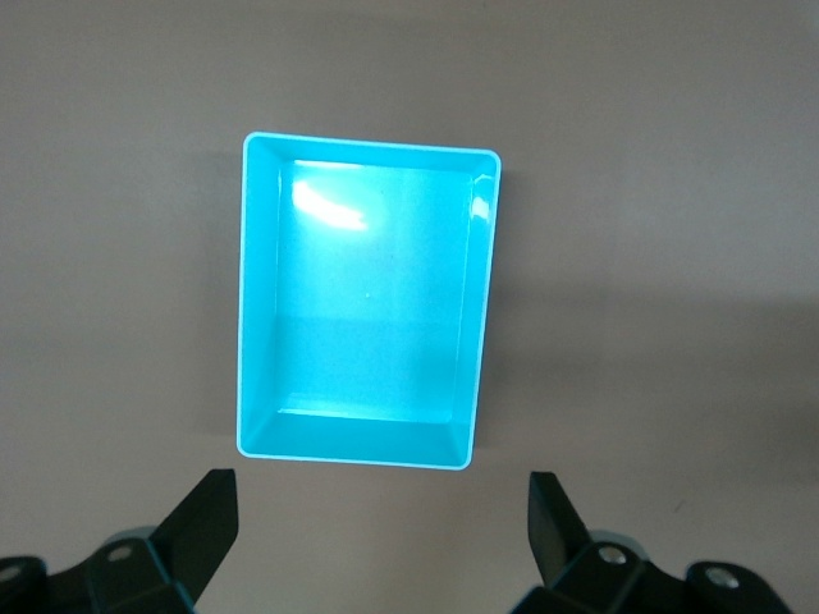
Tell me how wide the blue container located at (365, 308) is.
Around 245 mm across.
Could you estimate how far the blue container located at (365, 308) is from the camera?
587 mm or so.
